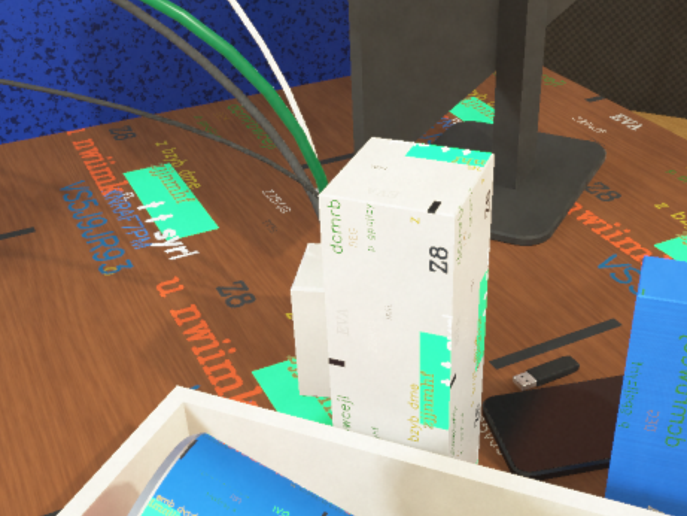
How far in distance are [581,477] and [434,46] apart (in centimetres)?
32.9

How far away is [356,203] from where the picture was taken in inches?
16.54

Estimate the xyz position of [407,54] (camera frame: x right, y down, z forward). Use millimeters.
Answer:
(45, -142, 652)

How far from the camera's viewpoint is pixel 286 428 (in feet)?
1.621

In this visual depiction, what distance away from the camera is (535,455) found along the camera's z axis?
56.2 cm

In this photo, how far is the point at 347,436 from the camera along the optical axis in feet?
1.597

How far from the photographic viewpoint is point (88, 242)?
829mm

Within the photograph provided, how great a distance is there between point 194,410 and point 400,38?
0.289 m

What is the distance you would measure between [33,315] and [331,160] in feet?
1.151

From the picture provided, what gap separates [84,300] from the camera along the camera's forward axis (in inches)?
29.46

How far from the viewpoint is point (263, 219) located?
852mm

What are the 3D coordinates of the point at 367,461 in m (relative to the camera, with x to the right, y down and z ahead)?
(0.012, 0.106, 0.480)

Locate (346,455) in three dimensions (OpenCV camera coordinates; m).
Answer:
(0.002, 0.104, 0.484)

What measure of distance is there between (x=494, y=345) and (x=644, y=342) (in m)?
0.241

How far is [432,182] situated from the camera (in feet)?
1.415

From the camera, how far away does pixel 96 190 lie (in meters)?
0.917
